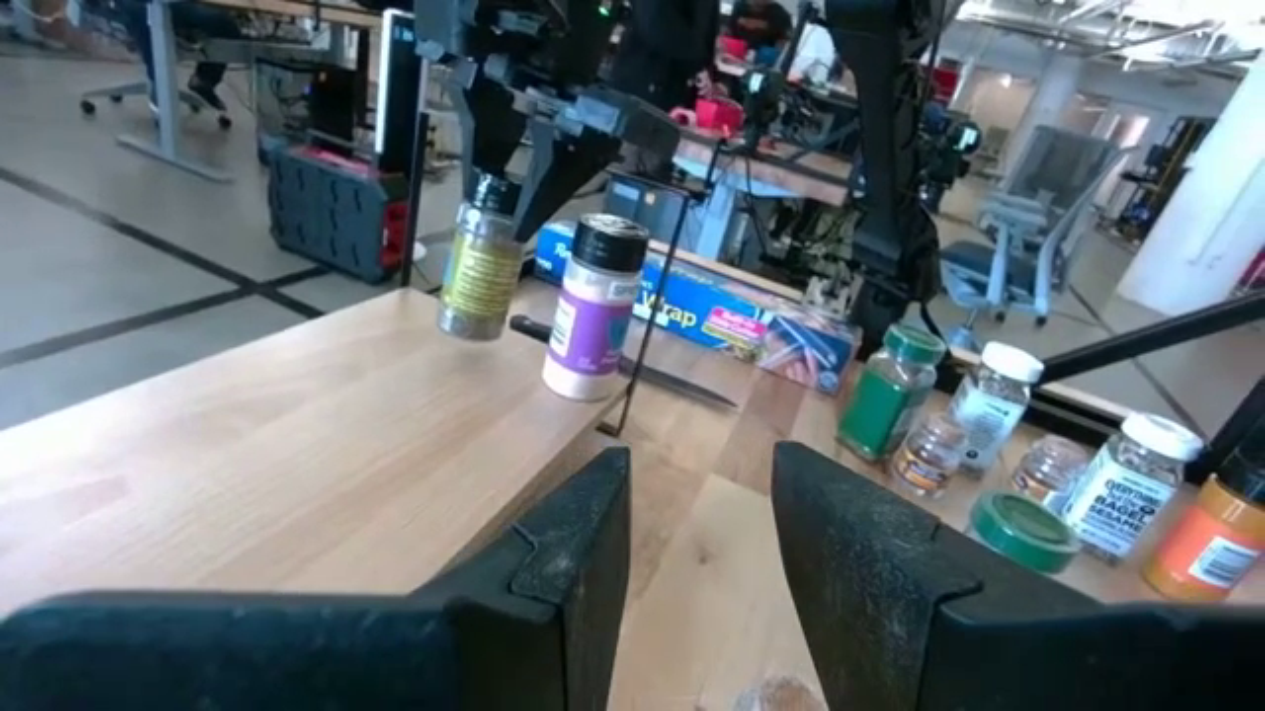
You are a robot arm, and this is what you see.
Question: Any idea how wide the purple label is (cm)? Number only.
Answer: 4.4

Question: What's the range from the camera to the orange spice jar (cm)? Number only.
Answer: 42.8

